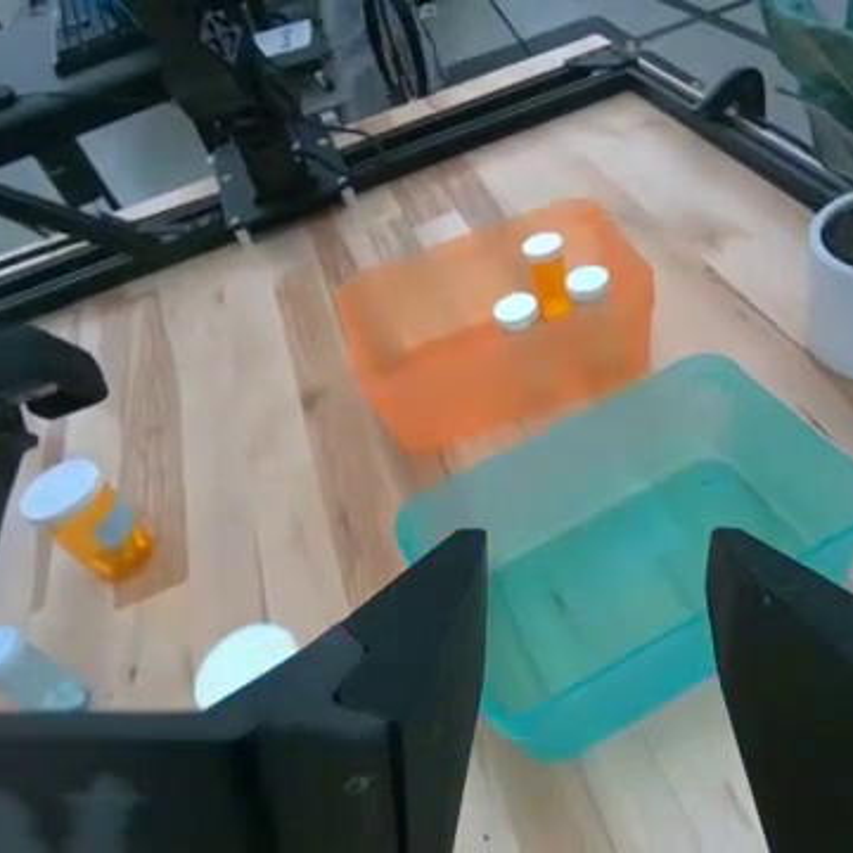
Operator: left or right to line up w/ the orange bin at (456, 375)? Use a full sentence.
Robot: The lateral correction needed for the orange bin at (456, 375) is to the left.
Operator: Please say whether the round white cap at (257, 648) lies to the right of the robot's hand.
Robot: No
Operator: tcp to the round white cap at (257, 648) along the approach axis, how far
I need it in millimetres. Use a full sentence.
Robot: The along-axis distance from the fingertips to the round white cap at (257, 648) works out to 176 mm.
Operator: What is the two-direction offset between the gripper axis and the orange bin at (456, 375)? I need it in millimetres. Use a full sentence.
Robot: To center the orange bin at (456, 375) on the tool axis, the gripper moves 48 mm left and 72 mm down.
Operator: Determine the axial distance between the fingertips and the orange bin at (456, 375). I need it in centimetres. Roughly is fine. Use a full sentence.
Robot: The along-axis distance from the fingertips to the orange bin at (456, 375) works out to 34 cm.
